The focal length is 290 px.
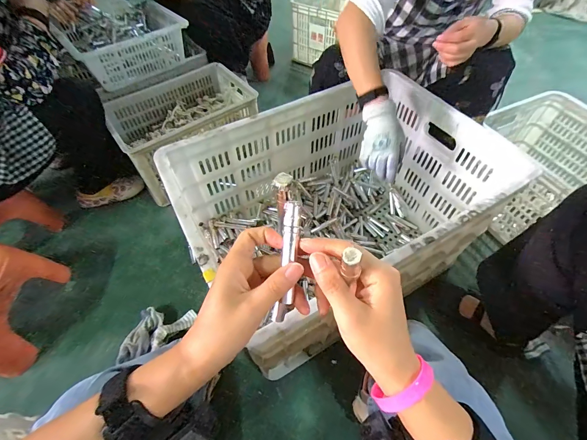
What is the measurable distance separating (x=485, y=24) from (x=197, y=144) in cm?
64.6

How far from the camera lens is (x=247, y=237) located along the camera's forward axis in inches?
10.52

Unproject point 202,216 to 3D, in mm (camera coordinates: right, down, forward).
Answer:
(-258, -10, 827)

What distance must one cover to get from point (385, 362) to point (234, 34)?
1.307 meters

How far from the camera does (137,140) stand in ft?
3.391

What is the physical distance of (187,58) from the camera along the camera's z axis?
3.399ft

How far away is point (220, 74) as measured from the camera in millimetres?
1093

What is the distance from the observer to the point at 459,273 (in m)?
0.899

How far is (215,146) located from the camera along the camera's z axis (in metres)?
0.687

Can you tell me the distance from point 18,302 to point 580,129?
64.29 inches

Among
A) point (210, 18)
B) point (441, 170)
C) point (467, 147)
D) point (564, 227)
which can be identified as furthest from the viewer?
point (210, 18)

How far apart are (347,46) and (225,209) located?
1.689 feet

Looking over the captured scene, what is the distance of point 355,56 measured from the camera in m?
0.623

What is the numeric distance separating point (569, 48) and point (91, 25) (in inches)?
99.38

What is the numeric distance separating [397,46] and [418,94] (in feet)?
0.837

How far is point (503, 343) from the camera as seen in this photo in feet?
2.354

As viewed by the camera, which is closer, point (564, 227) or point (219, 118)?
point (564, 227)

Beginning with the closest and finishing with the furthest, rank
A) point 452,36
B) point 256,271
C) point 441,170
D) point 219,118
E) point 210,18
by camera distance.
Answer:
point 256,271
point 452,36
point 441,170
point 219,118
point 210,18

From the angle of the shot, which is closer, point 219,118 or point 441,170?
point 441,170

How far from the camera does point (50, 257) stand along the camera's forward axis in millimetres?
854

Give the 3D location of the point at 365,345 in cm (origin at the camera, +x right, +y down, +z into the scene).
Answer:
(5.6, 9.7, 22.6)

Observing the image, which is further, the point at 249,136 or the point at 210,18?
the point at 210,18

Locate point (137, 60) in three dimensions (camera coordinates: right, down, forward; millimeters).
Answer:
(-505, -515, 950)
